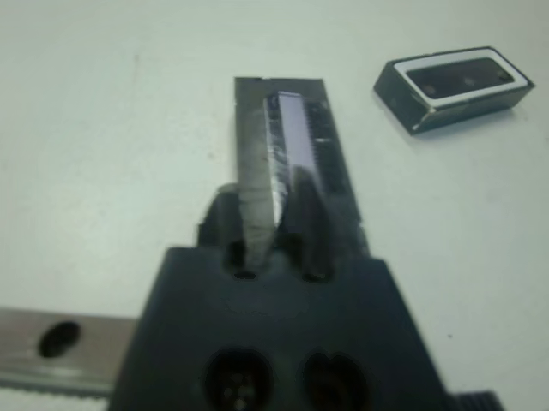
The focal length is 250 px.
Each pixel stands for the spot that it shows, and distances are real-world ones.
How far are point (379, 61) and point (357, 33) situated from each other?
38 millimetres

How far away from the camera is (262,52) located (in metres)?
0.197

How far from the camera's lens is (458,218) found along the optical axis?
142mm

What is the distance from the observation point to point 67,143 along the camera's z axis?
14.7 cm

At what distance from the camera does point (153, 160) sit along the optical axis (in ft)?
0.477

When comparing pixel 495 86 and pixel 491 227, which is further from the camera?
pixel 495 86

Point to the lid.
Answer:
(286, 145)

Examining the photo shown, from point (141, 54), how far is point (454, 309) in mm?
251

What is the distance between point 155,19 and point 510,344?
1.028ft

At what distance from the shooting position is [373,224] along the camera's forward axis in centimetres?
13.7

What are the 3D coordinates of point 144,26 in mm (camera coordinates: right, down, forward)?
(-92, -146, 202)

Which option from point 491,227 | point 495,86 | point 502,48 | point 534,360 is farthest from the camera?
point 502,48

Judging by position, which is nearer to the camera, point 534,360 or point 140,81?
point 534,360

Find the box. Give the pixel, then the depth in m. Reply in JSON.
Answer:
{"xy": [454, 85], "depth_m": 0.165}

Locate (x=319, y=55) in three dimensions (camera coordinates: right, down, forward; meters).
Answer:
(0.048, -0.120, 0.201)

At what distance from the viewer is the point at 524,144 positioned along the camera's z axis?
173 millimetres

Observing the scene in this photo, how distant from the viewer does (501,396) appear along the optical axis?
0.338 feet

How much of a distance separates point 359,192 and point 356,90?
87 millimetres

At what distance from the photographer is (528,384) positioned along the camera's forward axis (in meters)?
0.106
